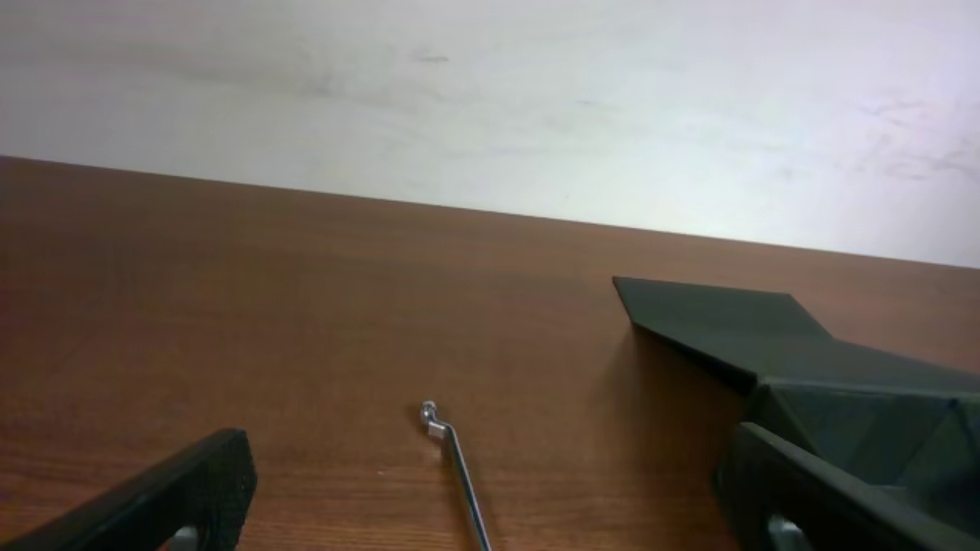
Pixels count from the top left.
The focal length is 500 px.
To reach the thin silver wrench at (440,429), the hand has to go left.
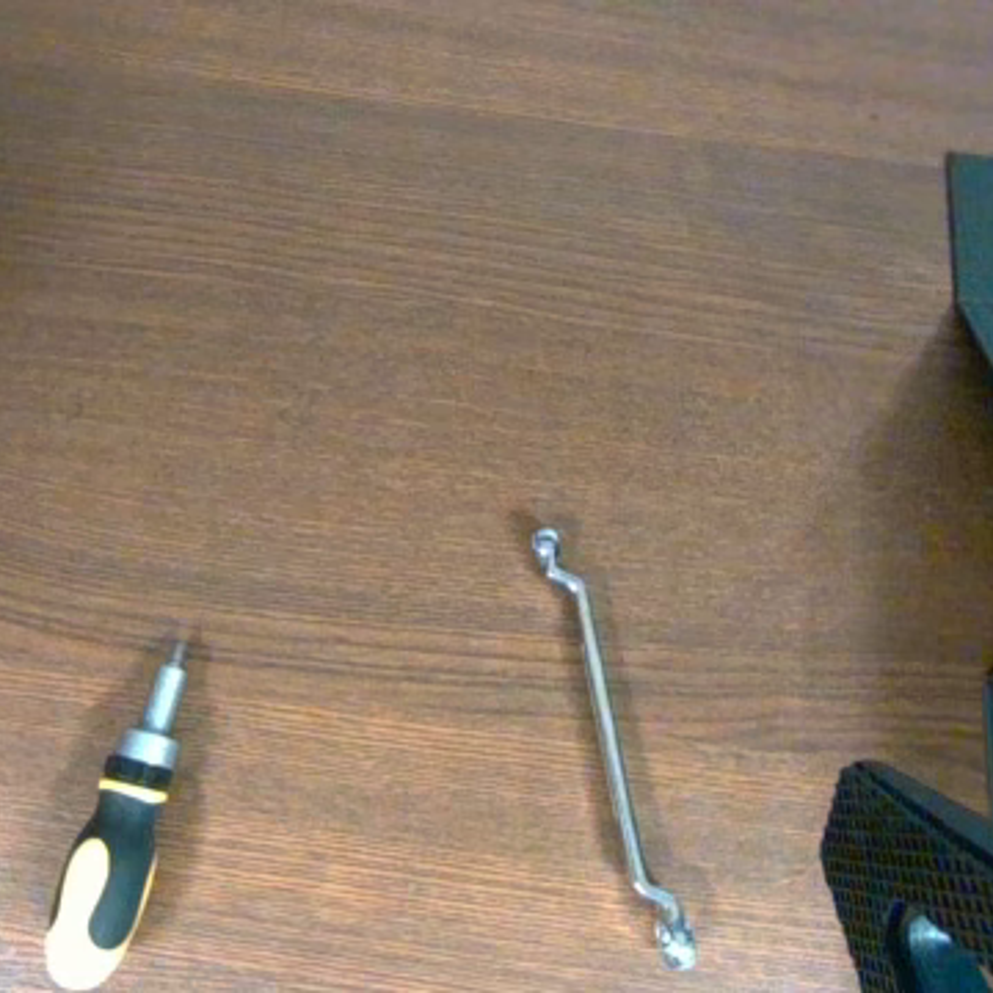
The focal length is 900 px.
To reach the thin silver wrench at (674,936), the hand has to go right.
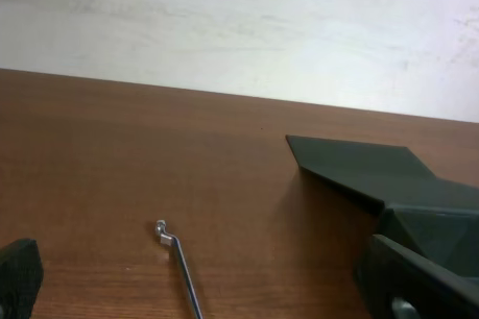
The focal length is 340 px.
To reach the thin silver wrench at (168,239), the hand has to go left.
